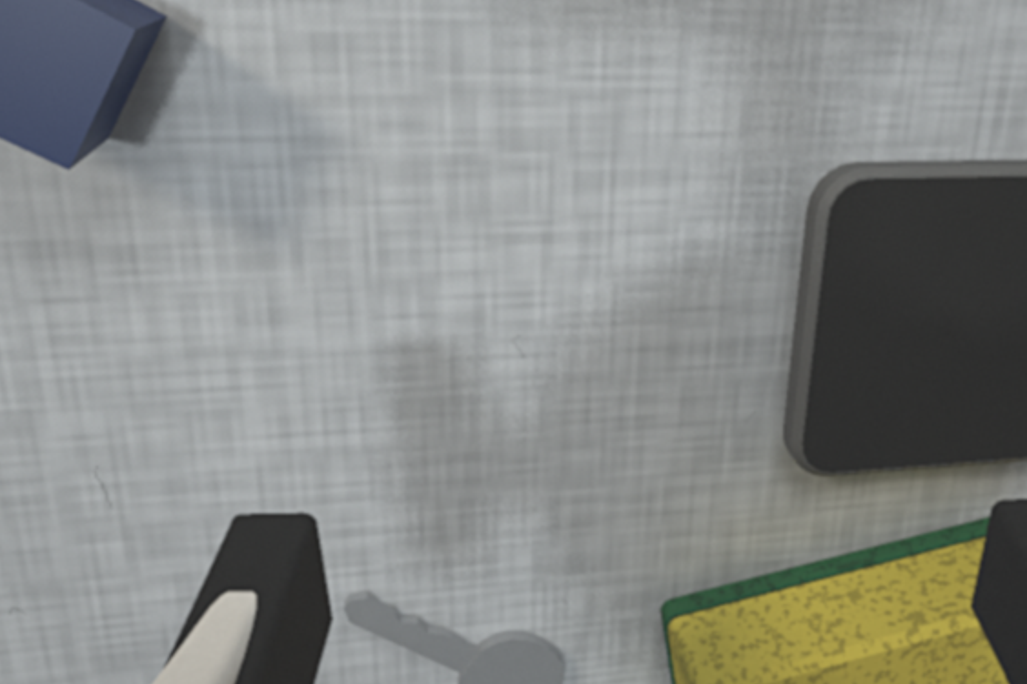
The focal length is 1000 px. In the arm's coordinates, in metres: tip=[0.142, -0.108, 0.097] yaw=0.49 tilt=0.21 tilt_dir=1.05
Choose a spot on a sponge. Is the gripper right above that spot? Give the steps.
Sponge: at (847, 670)
Where the gripper would land: (557, 337)
Gap right in the image ~ 0.056 m
Gap up in the image ~ -0.069 m
Image right, in the arm's axes = (cos(yaw), sin(yaw)) = (cos(0.49), sin(0.49)) = (0.882, 0.471)
Image up, in the arm's axes = (-sin(yaw), cos(yaw)) = (-0.471, 0.882)
Move = gap right * image right + gap up * image up = 0.056 * (0.882, 0.471) + (-0.069) * (-0.471, 0.882) = (0.082, -0.034) m
New position = tip + move = (0.142, -0.108) + (0.082, -0.034) = (0.224, -0.142) m
Distance to move = sqrt(0.082**2 + (-0.034)**2) = 0.089 m
Lined up (within 0.02 m)? 0.089 >= 0.02, so no
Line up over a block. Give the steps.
Block: at (37, 50)
Where the gripper would land: (557, 337)
Gap right in the image ~ -0.082 m
Gap up in the image ~ 0.064 m
Image right, in the arm's axes = (cos(yaw), sin(yaw)) = (cos(0.49), sin(0.49)) = (0.882, 0.471)
Image up, in the arm's axes = (-sin(yaw), cos(yaw)) = (-0.471, 0.882)
Move = gap right * image right + gap up * image up = -0.082 * (0.882, 0.471) + 0.064 * (-0.471, 0.882) = (-0.102, 0.018) m
New position = tip + move = (0.142, -0.108) + (-0.102, 0.018) = (0.040, -0.090) m
Distance to move = sqrt((-0.102)**2 + 0.018**2) = 0.104 m
Already lined up (within 0.02 m)? 0.104 >= 0.02, so no
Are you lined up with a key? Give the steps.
Key: at (479, 666)
Where the gripper would land: (557, 337)
Gap right in the image ~ -0.020 m
Gap up in the image ~ -0.079 m
Image right, in the arm's axes = (cos(yaw), sin(yaw)) = (cos(0.49), sin(0.49)) = (0.882, 0.471)
Image up, in the arm's axes = (-sin(yaw), cos(yaw)) = (-0.471, 0.882)
Move = gap right * image right + gap up * image up = -0.020 * (0.882, 0.471) + (-0.079) * (-0.471, 0.882) = (0.020, -0.079) m
New position = tip + move = (0.142, -0.108) + (0.020, -0.079) = (0.162, -0.187) m
Distance to move = sqrt(0.020**2 + (-0.079)**2) = 0.081 m
Lined up (within 0.02 m)? 0.081 >= 0.02, so no
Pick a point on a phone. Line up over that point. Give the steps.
Phone: at (1016, 311)
Where the gripper would land: (557, 337)
Gap right in the image ~ 0.101 m
Gap up in the image ~ 0.000 m
Image right, in the arm's axes = (cos(yaw), sin(yaw)) = (cos(0.49), sin(0.49)) = (0.882, 0.471)
Image up, in the arm's axes = (-sin(yaw), cos(yaw)) = (-0.471, 0.882)
Move = gap right * image right + gap up * image up = 0.101 * (0.882, 0.471) + 0.000 * (-0.471, 0.882) = (0.089, 0.048) m
New position = tip + move = (0.142, -0.108) + (0.089, 0.048) = (0.231, -0.060) m
Distance to move = sqrt(0.089**2 + 0.048**2) = 0.101 m
Already lined up (within 0.02 m)? 0.101 >= 0.02, so no
